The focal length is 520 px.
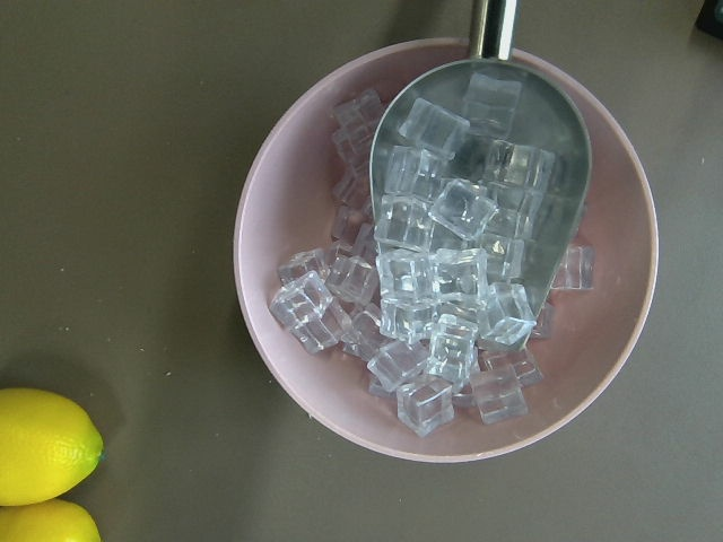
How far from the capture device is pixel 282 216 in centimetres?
28.8

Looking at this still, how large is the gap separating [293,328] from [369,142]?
0.11m

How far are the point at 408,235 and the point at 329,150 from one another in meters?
0.08

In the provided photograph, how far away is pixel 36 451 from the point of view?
0.998ft

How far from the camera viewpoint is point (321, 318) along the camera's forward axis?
0.940 feet

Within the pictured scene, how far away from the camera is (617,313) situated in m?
0.27

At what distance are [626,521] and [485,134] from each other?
0.945 feet

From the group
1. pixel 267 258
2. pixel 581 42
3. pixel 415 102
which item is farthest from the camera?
pixel 581 42

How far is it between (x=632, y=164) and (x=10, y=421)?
1.195ft

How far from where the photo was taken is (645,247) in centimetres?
25.2

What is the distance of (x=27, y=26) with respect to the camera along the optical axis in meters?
0.34

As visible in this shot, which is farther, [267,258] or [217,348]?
[217,348]

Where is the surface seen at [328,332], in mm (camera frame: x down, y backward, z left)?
(35, -290, 19)

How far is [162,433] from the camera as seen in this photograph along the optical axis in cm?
35.6

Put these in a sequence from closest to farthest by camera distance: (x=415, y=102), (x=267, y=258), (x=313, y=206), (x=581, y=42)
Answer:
1. (x=415, y=102)
2. (x=267, y=258)
3. (x=313, y=206)
4. (x=581, y=42)

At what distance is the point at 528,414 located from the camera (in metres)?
0.27

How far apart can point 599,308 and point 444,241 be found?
0.10 metres

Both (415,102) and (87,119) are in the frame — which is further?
(87,119)

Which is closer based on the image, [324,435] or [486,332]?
[486,332]

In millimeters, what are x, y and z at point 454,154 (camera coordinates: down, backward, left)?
(-57, -258, -45)

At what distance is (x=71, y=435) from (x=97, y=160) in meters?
0.17

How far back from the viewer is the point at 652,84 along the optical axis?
337mm

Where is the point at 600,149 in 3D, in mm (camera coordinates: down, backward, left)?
(-59, -256, -116)
